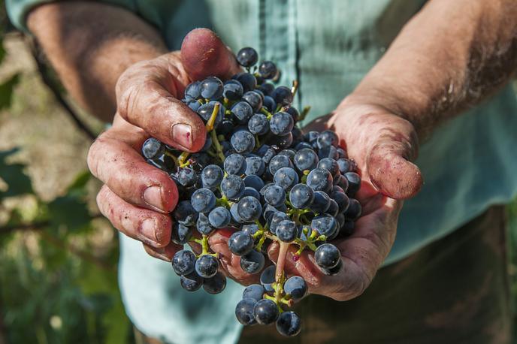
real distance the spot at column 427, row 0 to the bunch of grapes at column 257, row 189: 0.27 m
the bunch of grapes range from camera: 0.56 m
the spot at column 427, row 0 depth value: 0.76 m
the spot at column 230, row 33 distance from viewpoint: 0.73 m
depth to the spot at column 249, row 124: 0.58 m
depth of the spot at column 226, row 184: 0.55 m
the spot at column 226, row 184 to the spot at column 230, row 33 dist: 0.21 m
